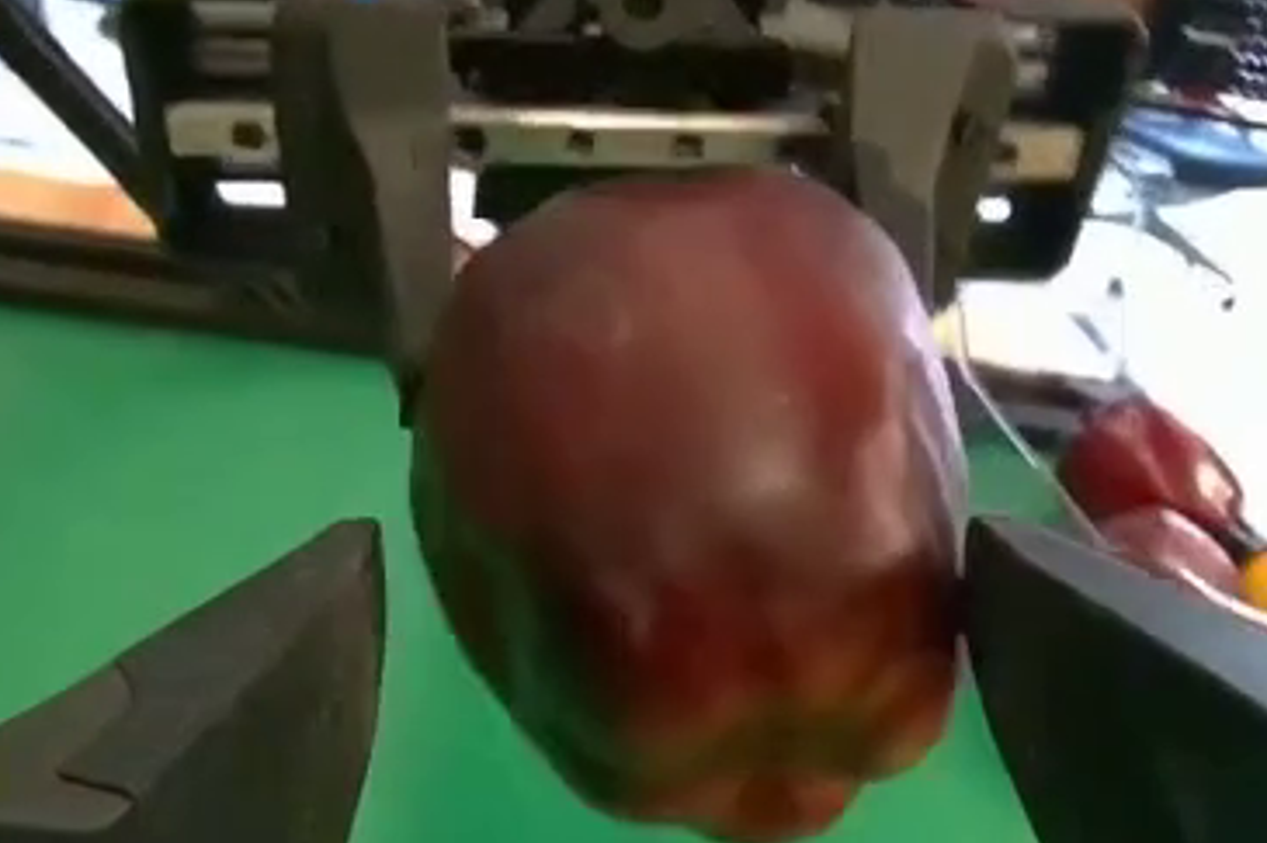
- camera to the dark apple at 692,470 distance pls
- ~4.1 in
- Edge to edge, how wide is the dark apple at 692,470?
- ~2.3 in
